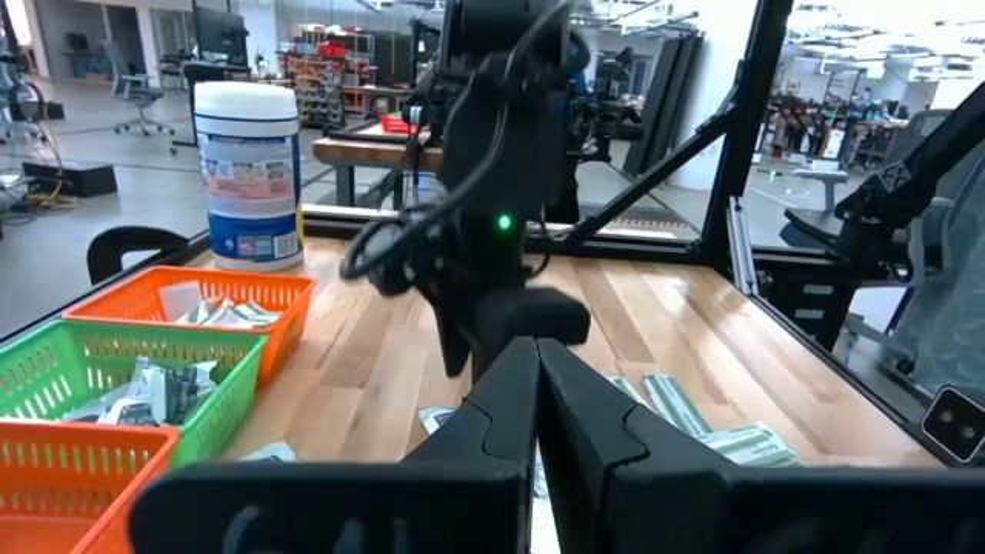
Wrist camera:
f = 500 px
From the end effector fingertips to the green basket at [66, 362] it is 41.2 centimetres.
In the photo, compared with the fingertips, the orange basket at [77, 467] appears lower.
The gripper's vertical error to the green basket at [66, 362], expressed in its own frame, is 12.3 centimetres down.
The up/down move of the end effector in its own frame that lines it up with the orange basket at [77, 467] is 12.6 centimetres down.
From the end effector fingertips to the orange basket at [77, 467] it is 28.9 centimetres.
